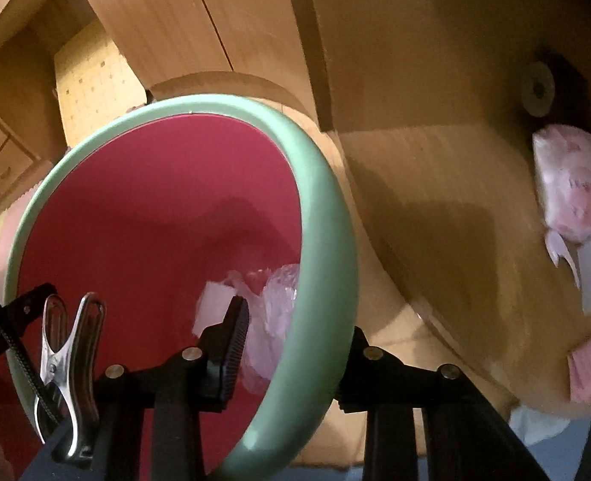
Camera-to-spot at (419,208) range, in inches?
It's 8 in away.
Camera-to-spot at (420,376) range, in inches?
It's 3 in away.
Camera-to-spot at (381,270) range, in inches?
It's 12 in away.
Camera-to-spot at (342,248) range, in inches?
It's 3 in away.
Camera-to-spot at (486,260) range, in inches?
It's 7 in away.
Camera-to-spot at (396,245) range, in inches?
It's 8 in away.
